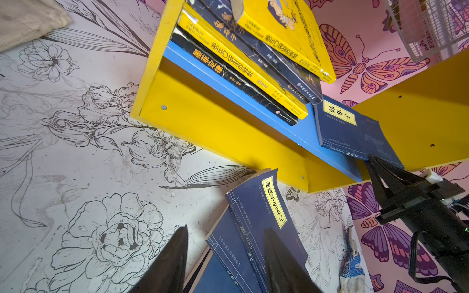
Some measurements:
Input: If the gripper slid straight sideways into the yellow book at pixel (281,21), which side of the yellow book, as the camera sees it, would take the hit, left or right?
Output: left
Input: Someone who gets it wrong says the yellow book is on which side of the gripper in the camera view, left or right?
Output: left
